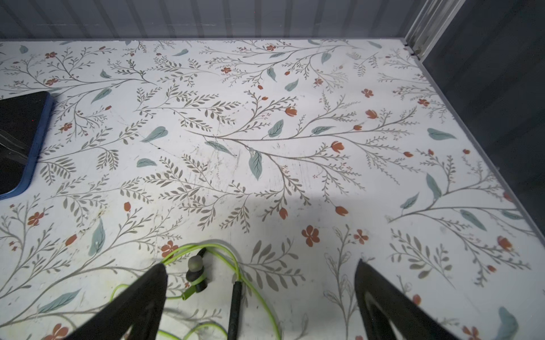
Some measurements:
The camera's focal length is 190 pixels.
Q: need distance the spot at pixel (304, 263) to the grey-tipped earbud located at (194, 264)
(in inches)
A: My estimate is 3.6 inches.
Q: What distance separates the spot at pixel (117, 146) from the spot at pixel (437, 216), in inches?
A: Roughly 13.8 inches.
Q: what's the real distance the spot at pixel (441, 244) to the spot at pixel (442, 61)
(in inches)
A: That's roughly 12.8 inches.
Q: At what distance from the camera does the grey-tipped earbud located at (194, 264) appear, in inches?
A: 5.8 inches from the camera.
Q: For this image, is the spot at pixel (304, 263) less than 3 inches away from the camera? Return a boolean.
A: false
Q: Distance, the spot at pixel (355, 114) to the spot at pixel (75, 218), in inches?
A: Close to 12.9 inches.
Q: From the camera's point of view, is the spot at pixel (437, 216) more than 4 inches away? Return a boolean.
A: true
